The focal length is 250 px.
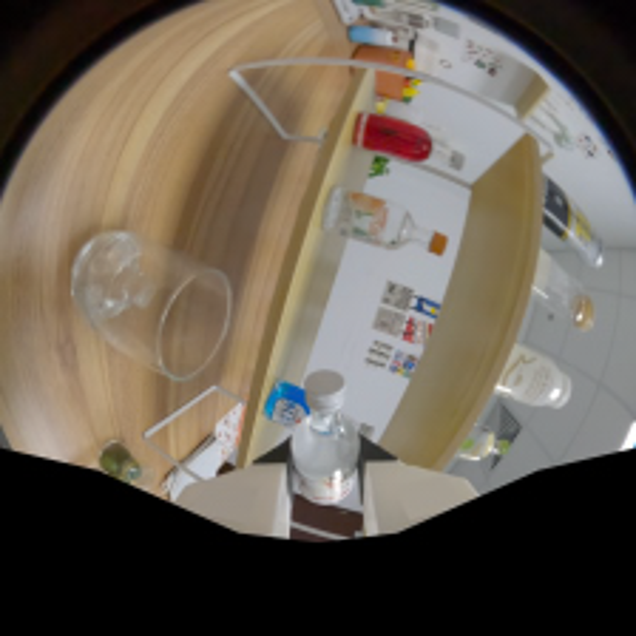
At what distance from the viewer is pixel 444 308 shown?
311 millimetres

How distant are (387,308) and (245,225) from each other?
1714 millimetres

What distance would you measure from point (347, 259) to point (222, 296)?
1884 millimetres

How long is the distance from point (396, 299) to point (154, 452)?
1888 millimetres

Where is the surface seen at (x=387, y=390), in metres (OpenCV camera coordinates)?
(0.604, 0.616, 2.045)

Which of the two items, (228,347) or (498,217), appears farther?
(228,347)

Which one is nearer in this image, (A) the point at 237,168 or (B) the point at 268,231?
(A) the point at 237,168

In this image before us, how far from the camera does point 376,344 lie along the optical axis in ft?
6.566

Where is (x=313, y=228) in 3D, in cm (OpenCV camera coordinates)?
(-0.3, -6.4, 16.7)

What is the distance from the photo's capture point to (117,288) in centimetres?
8.9

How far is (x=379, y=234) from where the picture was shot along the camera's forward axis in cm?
16.8

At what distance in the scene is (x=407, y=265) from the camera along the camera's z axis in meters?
1.848

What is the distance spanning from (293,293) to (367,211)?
8.0 cm

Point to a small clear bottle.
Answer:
(325,447)

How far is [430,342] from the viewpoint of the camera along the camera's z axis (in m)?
0.327

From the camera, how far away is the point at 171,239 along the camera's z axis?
223mm

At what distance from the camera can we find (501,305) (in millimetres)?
161

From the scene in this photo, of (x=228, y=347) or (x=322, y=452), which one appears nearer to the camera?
(x=322, y=452)
